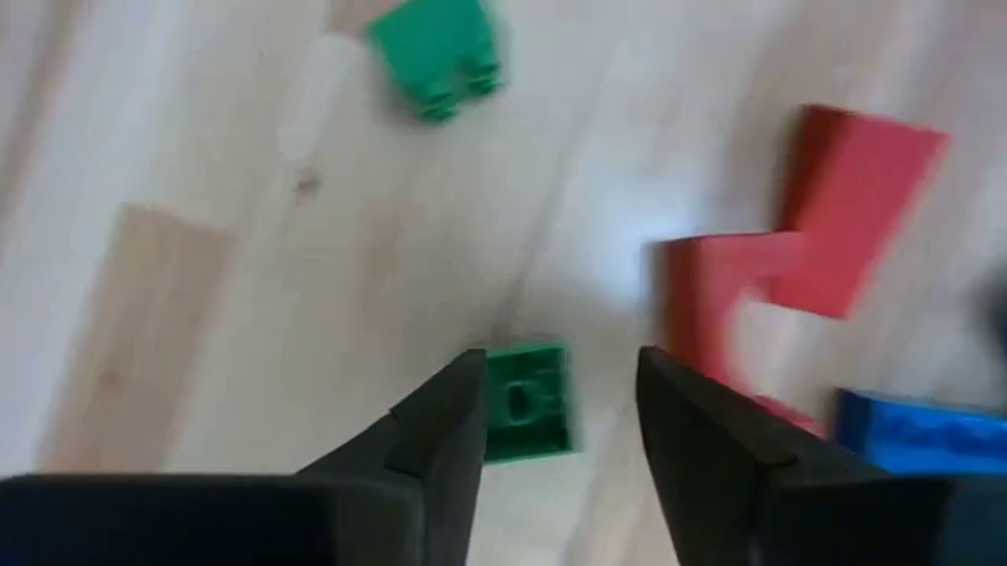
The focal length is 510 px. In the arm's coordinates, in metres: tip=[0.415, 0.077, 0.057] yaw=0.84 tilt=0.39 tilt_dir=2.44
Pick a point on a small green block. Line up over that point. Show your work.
Small green block: at (527, 401)
Spot straight below the gripper: (547, 355)
Offset right in the picture ≈ -0.006 m
Offset up in the picture ≈ -0.013 m
Picture right, in the arm's axes = (cos(yaw), sin(yaw)) = (cos(0.84), sin(0.84)) = (0.667, 0.745)
Picture up, in the arm's axes = (-sin(yaw), cos(yaw)) = (-0.745, 0.667)
Move = offset right · picture right + offset up · picture up = -0.006 · (0.667, 0.745) + (-0.013) · (-0.745, 0.667) = (0.006, -0.013) m
New position = tip + move = (0.415, 0.077) + (0.006, -0.013) = (0.421, 0.064) m
Length of the move = √(0.006² + (-0.013)²) = 0.014 m
Lined up already (within 0.02 m)? 0.014 < 0.02, so yes
